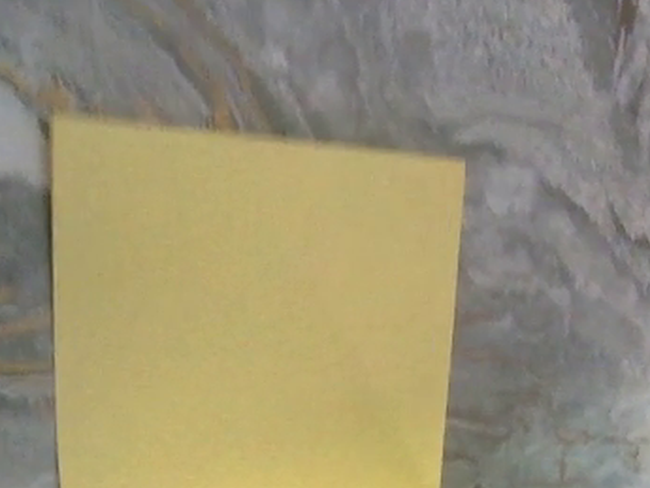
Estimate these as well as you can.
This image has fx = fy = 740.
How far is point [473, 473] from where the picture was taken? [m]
0.204 m

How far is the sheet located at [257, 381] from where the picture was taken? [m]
0.157 m

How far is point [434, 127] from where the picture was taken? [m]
0.186 m

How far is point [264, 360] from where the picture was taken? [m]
0.158 m

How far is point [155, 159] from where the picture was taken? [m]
0.141 m

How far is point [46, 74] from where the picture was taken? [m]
0.129 m

